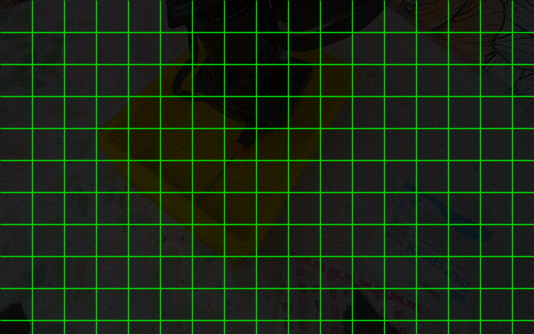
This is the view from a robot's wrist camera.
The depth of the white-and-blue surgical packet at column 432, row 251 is 375 mm.
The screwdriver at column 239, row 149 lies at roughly 375 mm from the camera.
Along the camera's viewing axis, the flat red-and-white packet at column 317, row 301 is 332 mm out.
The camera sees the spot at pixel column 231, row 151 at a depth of 384 mm.
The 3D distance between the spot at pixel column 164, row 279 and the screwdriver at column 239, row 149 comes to 153 mm.
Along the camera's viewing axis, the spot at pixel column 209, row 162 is 371 mm out.
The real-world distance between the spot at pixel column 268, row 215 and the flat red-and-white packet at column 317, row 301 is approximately 103 mm.
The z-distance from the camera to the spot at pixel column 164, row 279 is 308 mm.
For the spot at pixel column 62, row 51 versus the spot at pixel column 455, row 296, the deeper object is the spot at pixel column 62, row 51.
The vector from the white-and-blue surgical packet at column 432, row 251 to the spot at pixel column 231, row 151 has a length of 220 mm.
